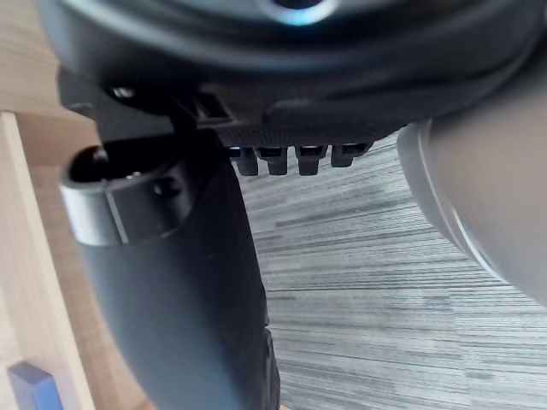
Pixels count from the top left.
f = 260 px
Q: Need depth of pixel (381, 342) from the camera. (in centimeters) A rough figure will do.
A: 63cm
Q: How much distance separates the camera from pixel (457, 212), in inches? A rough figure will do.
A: 3in
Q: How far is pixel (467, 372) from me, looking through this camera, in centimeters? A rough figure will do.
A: 55cm
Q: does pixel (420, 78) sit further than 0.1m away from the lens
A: no
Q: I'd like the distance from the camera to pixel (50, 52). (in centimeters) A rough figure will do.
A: 38cm
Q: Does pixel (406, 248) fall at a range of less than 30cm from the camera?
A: no
